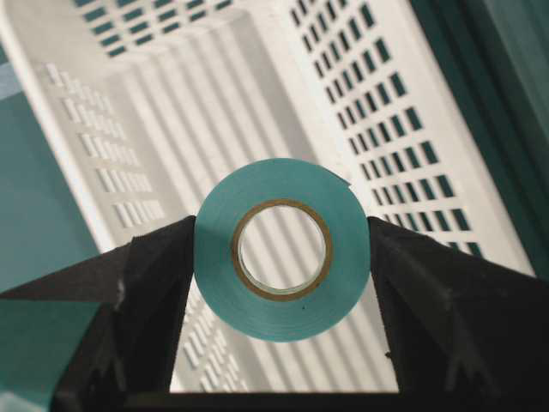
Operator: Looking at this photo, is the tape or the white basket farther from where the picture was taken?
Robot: The white basket.
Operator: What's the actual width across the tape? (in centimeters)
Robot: About 4.6 centimetres, judging by the image.
